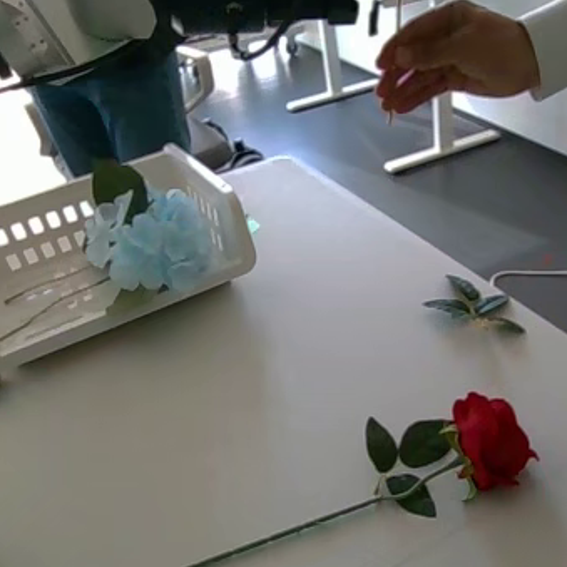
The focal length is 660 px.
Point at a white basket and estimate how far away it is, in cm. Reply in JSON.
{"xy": [30, 256], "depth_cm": 97.6}
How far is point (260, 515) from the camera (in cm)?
60.3
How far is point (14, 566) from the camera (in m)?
0.59
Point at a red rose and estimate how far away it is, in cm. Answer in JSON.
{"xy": [494, 439], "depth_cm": 56.8}
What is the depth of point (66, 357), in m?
0.82
